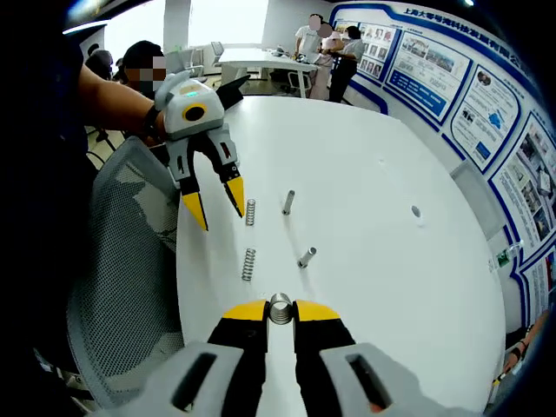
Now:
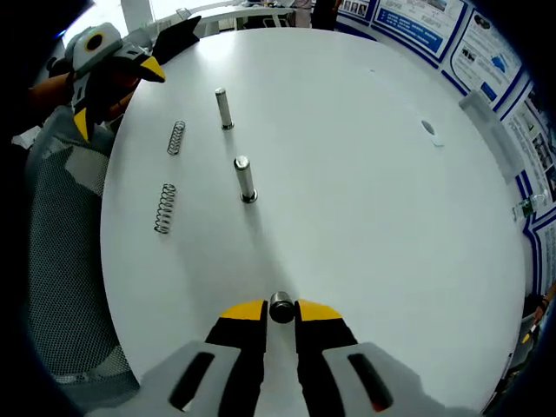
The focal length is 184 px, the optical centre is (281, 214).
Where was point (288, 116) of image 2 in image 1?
[324, 210]
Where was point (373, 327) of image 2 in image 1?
[367, 340]
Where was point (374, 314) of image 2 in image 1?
[367, 333]
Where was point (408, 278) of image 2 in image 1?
[388, 314]
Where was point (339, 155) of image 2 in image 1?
[353, 241]
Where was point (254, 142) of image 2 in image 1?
[304, 227]
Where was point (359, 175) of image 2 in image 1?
[363, 254]
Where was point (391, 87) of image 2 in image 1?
[393, 176]
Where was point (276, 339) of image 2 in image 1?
hidden
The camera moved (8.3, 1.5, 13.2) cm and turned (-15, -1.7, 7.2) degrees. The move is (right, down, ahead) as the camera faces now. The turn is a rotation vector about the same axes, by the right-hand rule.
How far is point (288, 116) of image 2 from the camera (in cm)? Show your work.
Match in image 1: (324, 210)
Lens distortion: too large to triangulate
Depth by eye ~ 22.1 cm
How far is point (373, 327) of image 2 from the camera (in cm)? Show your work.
Match in image 1: (367, 340)
Lens distortion: too large to triangulate
Depth by eye ~ 13.9 cm
